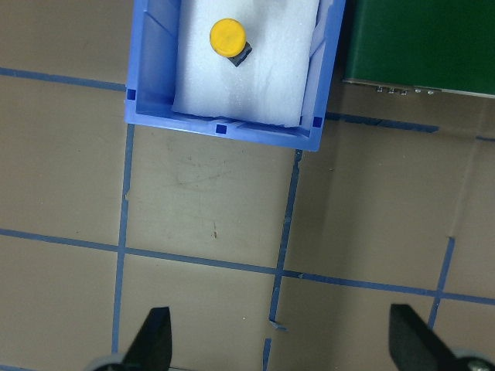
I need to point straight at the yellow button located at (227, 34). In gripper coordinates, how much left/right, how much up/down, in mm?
Left by 37 mm, up by 192 mm

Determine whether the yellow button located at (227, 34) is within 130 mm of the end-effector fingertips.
No

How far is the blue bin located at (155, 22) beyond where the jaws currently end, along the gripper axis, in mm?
245 mm

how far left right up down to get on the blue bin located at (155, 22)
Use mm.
Left by 114 mm, up by 206 mm

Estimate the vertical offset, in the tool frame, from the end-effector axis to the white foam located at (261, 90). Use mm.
Up by 146 mm

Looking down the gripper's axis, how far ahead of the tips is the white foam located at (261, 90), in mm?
319 mm

